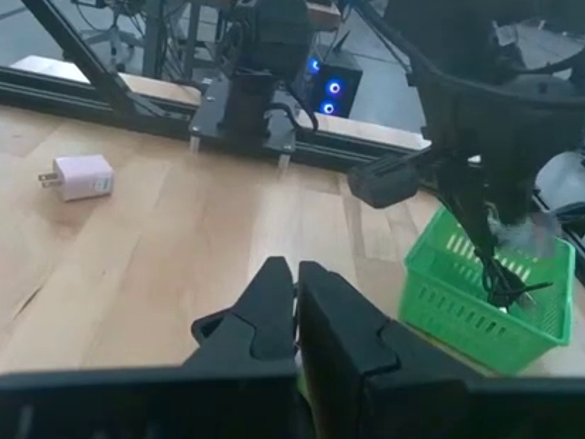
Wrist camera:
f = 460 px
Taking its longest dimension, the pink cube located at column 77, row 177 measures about 63 millimeters.
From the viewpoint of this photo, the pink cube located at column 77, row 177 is 404 millimeters away.
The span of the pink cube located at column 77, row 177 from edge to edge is 40 millimeters.
